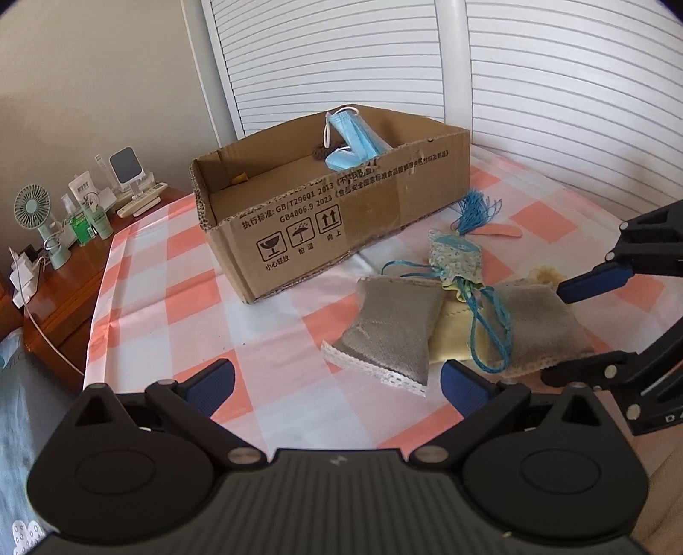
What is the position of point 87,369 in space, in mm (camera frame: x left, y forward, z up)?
(246, 232, -81)

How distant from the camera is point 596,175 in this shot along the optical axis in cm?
34.6

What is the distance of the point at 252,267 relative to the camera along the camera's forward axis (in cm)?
23.3

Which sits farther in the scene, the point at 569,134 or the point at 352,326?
the point at 569,134

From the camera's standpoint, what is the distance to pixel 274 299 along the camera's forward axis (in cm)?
25.6

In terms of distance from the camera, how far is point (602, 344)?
6.39 inches

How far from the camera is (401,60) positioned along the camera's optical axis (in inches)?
18.89

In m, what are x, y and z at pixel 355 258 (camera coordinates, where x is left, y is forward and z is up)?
(-0.015, 0.276, 0.024)

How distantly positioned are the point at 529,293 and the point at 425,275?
0.288 ft

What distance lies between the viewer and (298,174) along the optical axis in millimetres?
409

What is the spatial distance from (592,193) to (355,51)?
20.45 inches

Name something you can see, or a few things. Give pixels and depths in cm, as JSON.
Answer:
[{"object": "cardboard box", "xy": [341, 213], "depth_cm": 24.6}, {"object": "wooden nightstand", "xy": [64, 294], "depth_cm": 44.2}, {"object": "blue face mask", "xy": [351, 141], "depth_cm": 30.5}]

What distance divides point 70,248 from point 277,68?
70.0 cm

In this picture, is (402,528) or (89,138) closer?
(402,528)

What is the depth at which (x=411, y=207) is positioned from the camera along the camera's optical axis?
279 mm

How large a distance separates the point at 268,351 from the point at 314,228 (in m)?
0.099

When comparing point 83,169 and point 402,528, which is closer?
point 402,528

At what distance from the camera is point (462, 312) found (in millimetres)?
197
